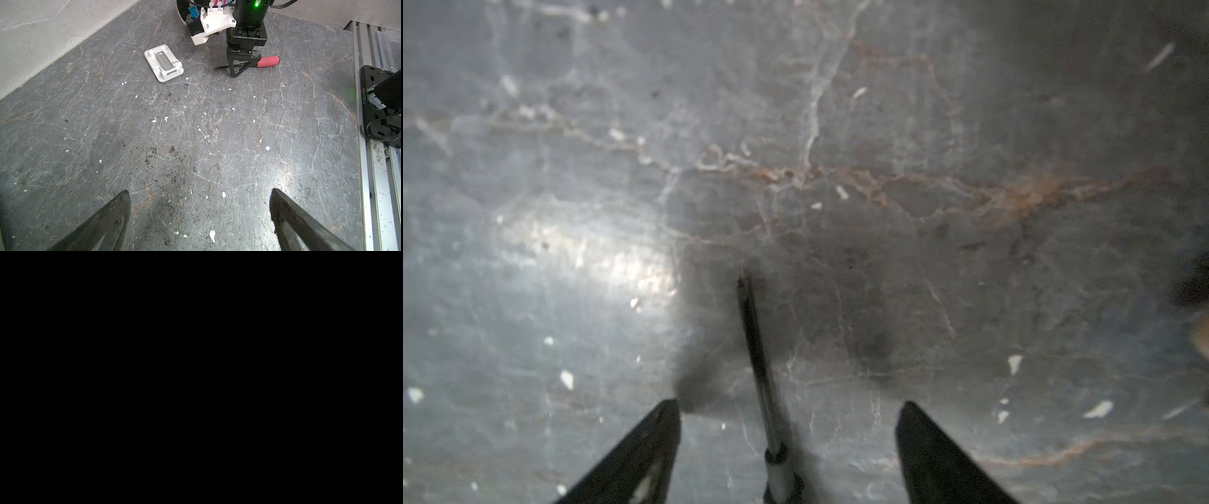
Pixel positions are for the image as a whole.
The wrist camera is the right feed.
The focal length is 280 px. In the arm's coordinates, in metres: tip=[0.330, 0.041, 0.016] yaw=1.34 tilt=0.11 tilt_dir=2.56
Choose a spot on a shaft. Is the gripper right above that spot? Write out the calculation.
Shaft: pixel (756, 345)
Going straight down, the gripper lands at: (786, 399)
Error right in the image ~ -0.009 m
Error up in the image ~ 0.024 m
Image right, in the arm's axes = (cos(yaw), sin(yaw)) = (cos(1.34), sin(1.34)) = (0.229, 0.973)
Image up, in the arm's axes = (-sin(yaw), cos(yaw)) = (-0.973, 0.229)
Move = error right * image right + error up * image up = -0.009 * (0.229, 0.973) + 0.024 * (-0.973, 0.229) = (-0.025, -0.003) m
Goal = tip + move = (0.330, 0.041) + (-0.025, -0.003) = (0.305, 0.038) m
Length of the move = sqrt((-0.025)**2 + (-0.003)**2) = 0.025 m
Lined up (within 0.02 m)? 0.025 >= 0.02, so no
